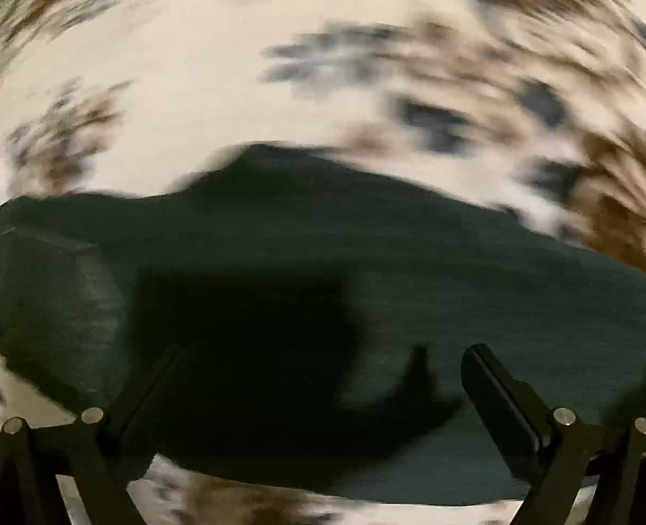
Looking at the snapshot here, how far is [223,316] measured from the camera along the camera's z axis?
18.2 centimetres

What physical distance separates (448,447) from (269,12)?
334 mm

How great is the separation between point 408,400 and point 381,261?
0.267ft

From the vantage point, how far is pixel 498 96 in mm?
177

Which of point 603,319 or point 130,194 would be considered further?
point 130,194

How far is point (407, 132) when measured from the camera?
18.2 centimetres

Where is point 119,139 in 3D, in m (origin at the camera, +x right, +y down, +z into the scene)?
(-0.161, -0.095, 0.207)

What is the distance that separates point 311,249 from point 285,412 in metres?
0.096

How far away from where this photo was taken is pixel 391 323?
17.2 cm

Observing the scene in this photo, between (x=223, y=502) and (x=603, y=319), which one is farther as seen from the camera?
(x=223, y=502)

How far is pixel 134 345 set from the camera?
0.187 meters

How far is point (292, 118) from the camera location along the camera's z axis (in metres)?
0.191

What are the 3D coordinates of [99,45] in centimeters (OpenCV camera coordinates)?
(-23.2, -22.0, 22.1)

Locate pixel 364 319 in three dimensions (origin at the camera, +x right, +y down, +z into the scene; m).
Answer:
(0.022, 0.031, 0.174)

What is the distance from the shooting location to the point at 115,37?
0.720 ft

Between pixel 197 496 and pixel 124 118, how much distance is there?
314mm

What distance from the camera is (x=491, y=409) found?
0.092m

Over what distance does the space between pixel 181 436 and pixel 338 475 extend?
10.6cm

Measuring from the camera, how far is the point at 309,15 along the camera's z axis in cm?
19.6
